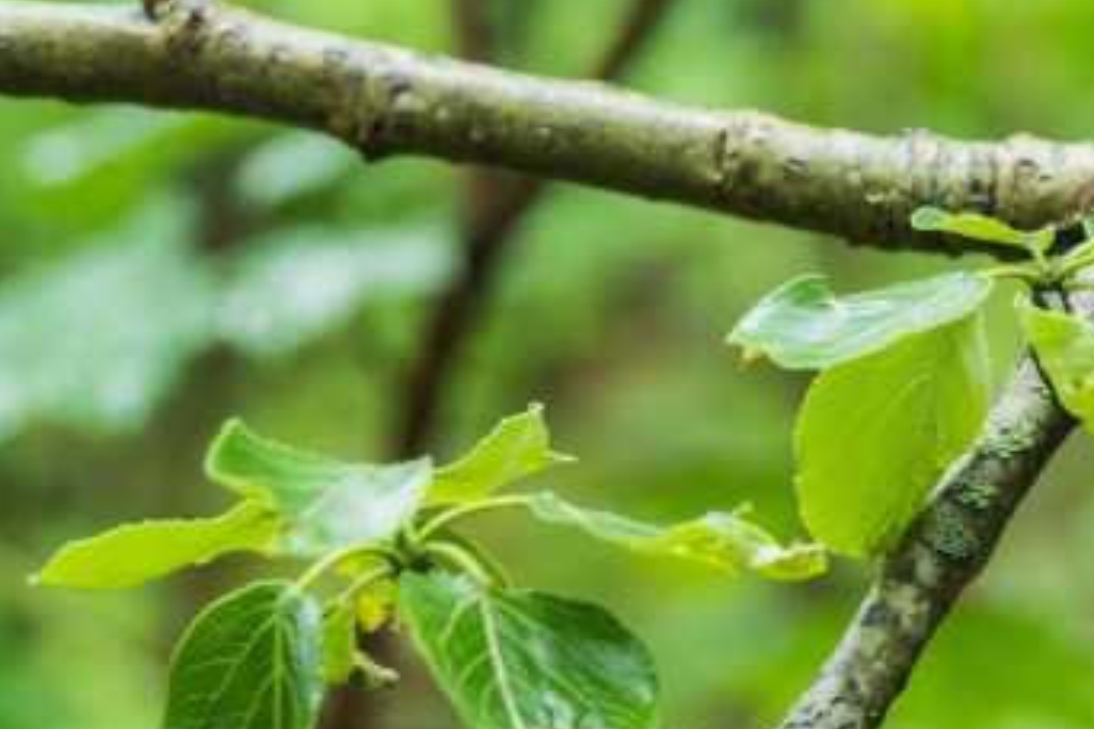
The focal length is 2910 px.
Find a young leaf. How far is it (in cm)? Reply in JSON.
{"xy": [241, 717], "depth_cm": 34.6}
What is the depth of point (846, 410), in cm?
36.6
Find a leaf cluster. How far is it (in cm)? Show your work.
Position in the image: (379, 586)
Endpoints: (39, 580), (820, 567)
Apparent span = √((820 − 39)² + (580 − 567)²) = 781 px
True span ≈ 9.1 cm
Depth = focal length × true span / apparent span = 2910 × 9.1 / 781 = 33.9 cm
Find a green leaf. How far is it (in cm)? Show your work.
Position in the image: (692, 538)
Endpoints: (529, 509), (823, 564)
Apparent span = √((823 − 529)² + (564 − 509)²) = 299 px
True span ≈ 3.5 cm
Depth = focal length × true span / apparent span = 2910 × 3.5 / 299 = 34.1 cm
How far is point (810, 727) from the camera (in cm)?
34.3
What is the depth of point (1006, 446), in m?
0.376
